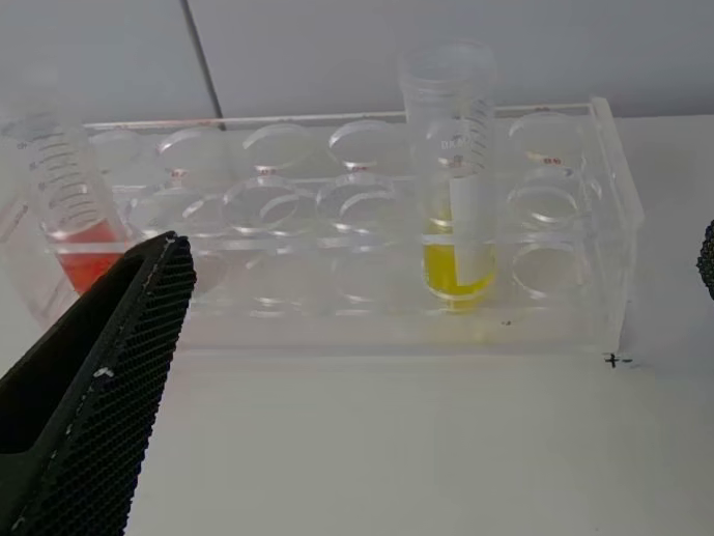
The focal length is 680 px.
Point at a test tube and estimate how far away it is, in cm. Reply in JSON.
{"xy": [447, 73], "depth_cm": 20.8}
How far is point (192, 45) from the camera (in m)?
0.388
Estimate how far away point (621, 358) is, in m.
0.272
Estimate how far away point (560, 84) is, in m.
0.398
